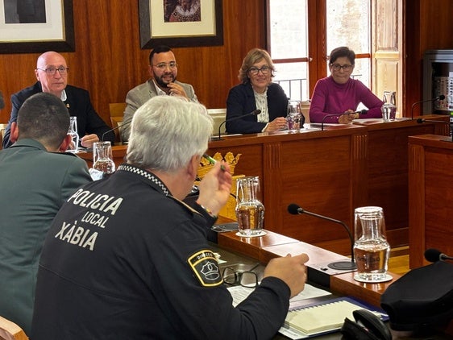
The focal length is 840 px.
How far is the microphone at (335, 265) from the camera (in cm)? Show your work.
Edge pixels: (295, 203), (346, 270)
Real size parallel to the image plane ≈ 25.0 cm
Apparent size = √((346 − 295)² + (270 − 203)²) = 84 px
Depth = focal length × real size ÷ apparent size = 840 × 25.0 ÷ 84 = 250.0 cm
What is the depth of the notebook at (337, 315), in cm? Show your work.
Edge pixels: (281, 334), (376, 310)
Real size parallel to the image plane ≈ 24.8 cm
Apparent size = √((376 − 281)² + (334 − 310)²) = 98 px
Depth = focal length × real size ÷ apparent size = 840 × 24.8 ÷ 98 = 212.6 cm
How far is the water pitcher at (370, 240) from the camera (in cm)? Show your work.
Edge pixels: (371, 206), (373, 282)
Real size parallel to the image plane ≈ 21.4 cm
Apparent size = √((373 − 371)² + (282 − 206)²) = 76 px
Depth = focal length × real size ÷ apparent size = 840 × 21.4 ÷ 76 = 236.5 cm
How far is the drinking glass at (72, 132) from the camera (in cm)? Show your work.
Edge pixels: (73, 116), (73, 153)
Real size parallel to the image plane ≈ 20.6 cm
Apparent size = 153 − 116 = 37 px
Depth = focal length × real size ÷ apparent size = 840 × 20.6 ÷ 37 = 467.7 cm
